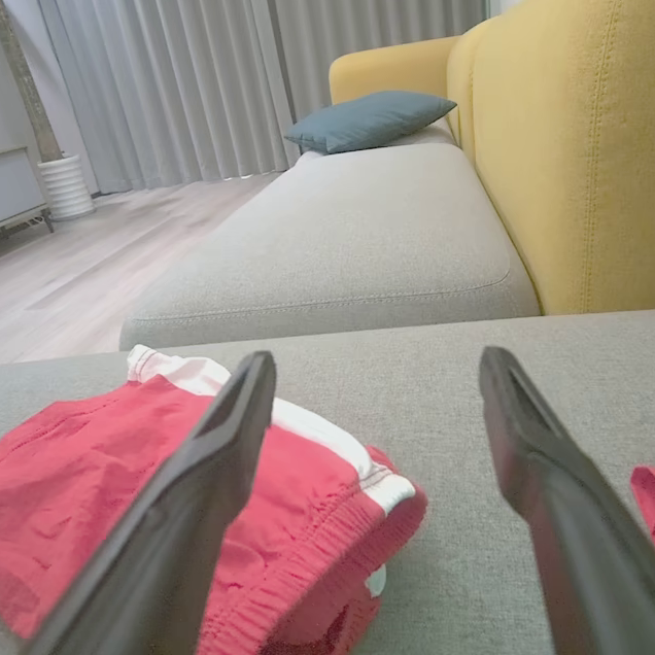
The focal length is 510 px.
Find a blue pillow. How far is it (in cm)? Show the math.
Position in the image: (353, 126)
Endpoints: (295, 144), (445, 99)
Size in the image = √((445 - 295)² + (144 - 99)²) = 157 px
Physical size ≈ 54.1 cm
Depth = focal length · physical size / size in the image = 510 · 54.1 / 157 = 175.7 cm
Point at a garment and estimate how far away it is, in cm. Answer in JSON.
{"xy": [331, 517], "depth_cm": 18.1}
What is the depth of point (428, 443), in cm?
28.9
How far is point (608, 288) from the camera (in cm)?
53.4
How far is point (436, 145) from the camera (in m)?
1.50
